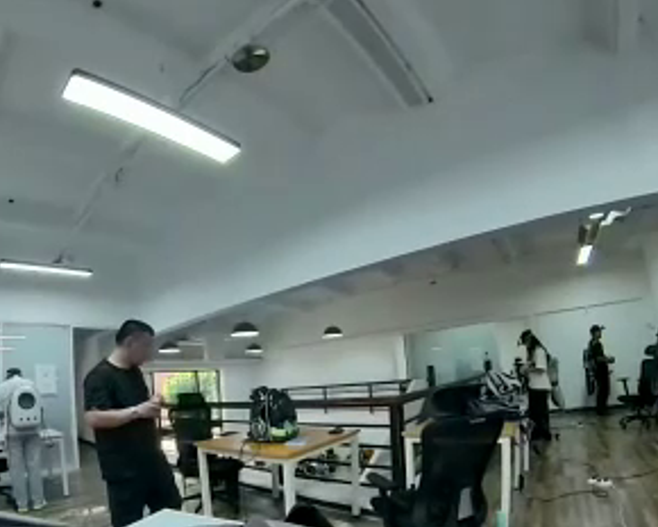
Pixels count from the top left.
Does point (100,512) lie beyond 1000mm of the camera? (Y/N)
Y.
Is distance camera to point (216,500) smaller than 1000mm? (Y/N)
N.
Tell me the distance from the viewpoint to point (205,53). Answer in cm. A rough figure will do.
~245cm.
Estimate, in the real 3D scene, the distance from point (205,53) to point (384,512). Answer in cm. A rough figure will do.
~332cm.
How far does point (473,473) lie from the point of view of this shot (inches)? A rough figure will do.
~57in.
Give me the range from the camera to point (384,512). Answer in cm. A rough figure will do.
~155cm.
